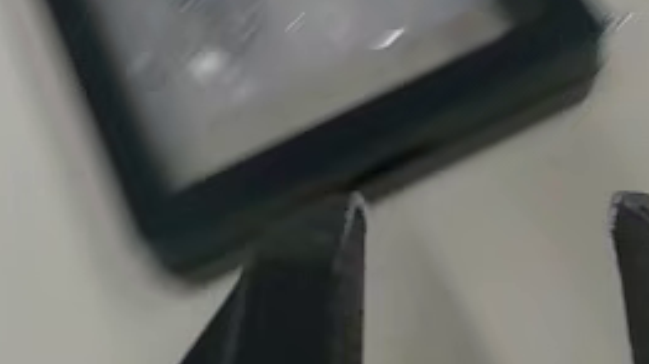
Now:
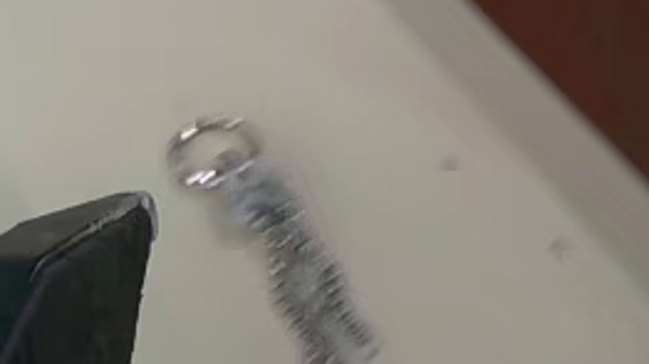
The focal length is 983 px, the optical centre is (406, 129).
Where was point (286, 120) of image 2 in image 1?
out of view
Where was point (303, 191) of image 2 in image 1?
out of view
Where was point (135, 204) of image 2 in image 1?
on the gripper
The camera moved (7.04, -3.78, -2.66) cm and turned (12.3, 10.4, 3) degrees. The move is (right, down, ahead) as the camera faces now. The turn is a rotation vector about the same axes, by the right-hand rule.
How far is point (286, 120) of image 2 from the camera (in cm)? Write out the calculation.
Same point in image 1: out of view, so can't triangulate
Depth ≈ 22.6 cm
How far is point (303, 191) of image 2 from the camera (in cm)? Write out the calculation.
Same point in image 1: out of view, so can't triangulate
Depth ≈ 21.5 cm
